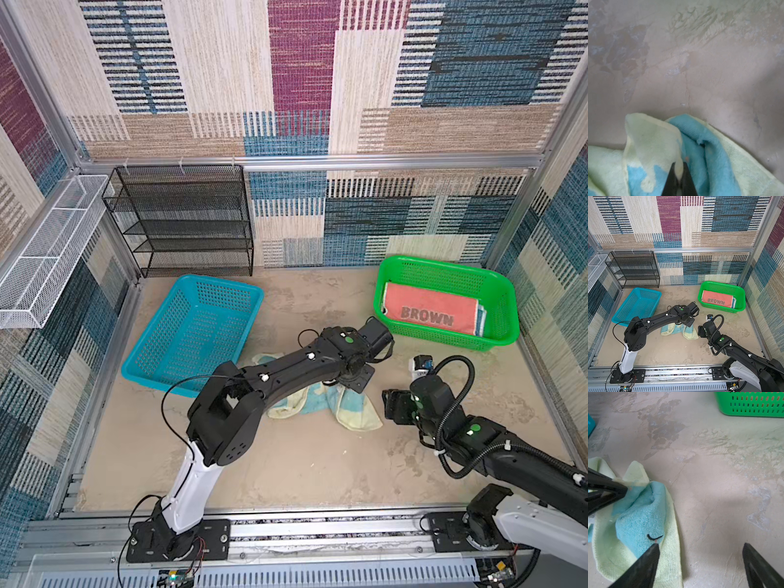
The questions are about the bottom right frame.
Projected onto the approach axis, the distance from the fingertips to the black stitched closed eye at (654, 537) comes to 5.0 centimeters.
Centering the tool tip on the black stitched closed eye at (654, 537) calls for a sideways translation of 6.4 centimeters left.
